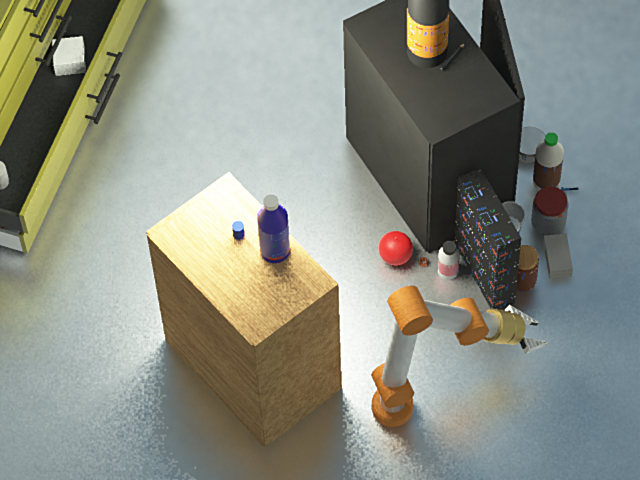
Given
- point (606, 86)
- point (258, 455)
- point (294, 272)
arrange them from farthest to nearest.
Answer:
1. point (606, 86)
2. point (258, 455)
3. point (294, 272)

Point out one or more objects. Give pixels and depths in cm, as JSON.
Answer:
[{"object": "jar", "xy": [549, 211], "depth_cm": 514.5}]

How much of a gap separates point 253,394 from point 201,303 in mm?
241

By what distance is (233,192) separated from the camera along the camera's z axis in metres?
4.75

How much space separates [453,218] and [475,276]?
0.467 feet

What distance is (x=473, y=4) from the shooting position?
5.57 m

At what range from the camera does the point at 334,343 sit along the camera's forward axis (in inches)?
190.27

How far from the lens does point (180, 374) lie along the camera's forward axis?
506.6 cm

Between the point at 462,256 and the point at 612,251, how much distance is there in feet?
1.13

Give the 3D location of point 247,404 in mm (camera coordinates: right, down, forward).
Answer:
(-156, 354, 4864)

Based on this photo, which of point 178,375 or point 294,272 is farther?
point 178,375

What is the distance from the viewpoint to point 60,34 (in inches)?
206.30

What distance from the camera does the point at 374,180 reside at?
5.31 metres

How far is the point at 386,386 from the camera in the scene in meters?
4.87

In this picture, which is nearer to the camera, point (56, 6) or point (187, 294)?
point (187, 294)

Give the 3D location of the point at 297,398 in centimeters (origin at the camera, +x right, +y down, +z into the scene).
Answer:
(-4.9, 34.4, 490.3)

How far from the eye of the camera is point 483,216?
16.127ft

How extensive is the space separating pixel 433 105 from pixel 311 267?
1.584 feet
